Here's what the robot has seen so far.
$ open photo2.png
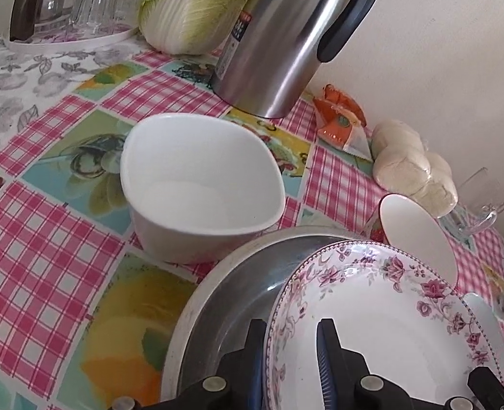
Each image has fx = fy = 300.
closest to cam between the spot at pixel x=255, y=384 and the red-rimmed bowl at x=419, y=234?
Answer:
spot at pixel x=255, y=384
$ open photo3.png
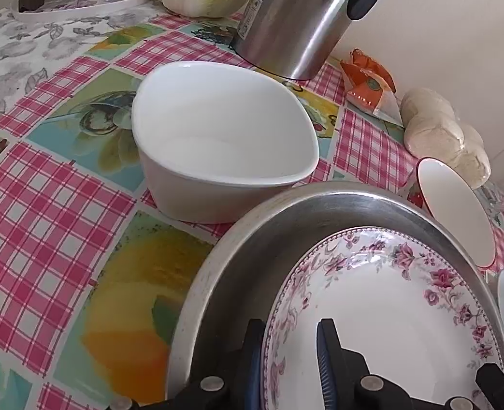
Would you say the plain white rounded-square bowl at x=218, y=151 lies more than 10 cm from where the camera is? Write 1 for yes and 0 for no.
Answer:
1
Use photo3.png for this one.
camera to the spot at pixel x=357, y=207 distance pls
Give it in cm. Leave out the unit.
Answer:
16.0
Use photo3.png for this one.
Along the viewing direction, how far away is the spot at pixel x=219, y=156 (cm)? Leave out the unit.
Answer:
22.5
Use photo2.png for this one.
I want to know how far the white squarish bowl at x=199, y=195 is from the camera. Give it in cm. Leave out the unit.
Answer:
25.0
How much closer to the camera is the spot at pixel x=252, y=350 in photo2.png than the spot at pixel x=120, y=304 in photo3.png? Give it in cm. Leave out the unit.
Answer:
5.5
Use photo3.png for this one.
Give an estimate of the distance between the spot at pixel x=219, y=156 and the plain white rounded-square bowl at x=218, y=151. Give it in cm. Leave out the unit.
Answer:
0.4
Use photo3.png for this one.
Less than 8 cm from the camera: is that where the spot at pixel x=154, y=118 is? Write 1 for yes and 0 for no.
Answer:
0
